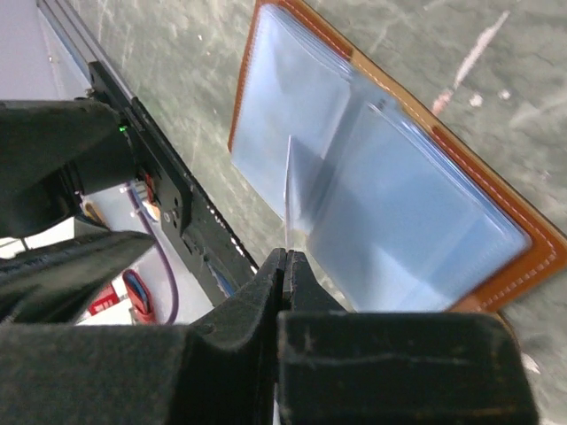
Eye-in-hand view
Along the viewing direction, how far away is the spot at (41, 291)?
5.1 in

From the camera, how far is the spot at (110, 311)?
28.1 in

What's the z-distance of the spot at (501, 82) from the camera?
4.3 in

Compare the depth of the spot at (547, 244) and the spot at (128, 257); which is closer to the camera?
the spot at (547, 244)

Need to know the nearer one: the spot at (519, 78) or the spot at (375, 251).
the spot at (519, 78)

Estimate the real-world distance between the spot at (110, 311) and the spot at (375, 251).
26.5 in

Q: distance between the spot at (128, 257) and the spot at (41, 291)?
1.1 in

